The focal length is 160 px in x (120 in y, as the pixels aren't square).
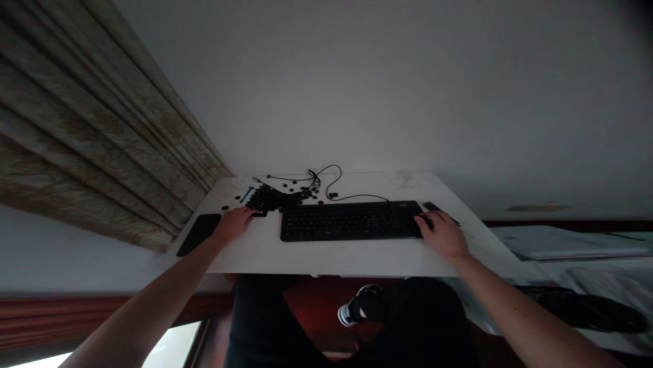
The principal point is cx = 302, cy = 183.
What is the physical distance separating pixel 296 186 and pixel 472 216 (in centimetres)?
54.0

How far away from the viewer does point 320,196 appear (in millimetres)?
559

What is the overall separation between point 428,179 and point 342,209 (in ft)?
1.191

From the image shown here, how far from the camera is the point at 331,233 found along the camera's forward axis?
17.88 inches

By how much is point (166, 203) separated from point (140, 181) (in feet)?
0.373

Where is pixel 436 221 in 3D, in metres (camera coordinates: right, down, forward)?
(0.336, 0.125, 0.398)

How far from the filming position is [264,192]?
23.74 inches

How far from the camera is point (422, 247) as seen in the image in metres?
0.400

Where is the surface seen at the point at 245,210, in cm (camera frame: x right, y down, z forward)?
(-17.5, 10.9, 49.2)

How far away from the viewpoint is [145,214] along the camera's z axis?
38.0 centimetres

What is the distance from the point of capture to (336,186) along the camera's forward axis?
0.584 metres

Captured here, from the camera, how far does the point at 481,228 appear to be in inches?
16.81

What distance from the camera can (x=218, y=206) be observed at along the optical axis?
1.832 feet

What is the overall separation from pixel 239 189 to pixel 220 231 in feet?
0.781

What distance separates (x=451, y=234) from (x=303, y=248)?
35.5cm

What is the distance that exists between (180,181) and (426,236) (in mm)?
706

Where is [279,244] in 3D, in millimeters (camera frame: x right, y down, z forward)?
(-62, 225, 440)

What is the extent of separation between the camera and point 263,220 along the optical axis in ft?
1.645
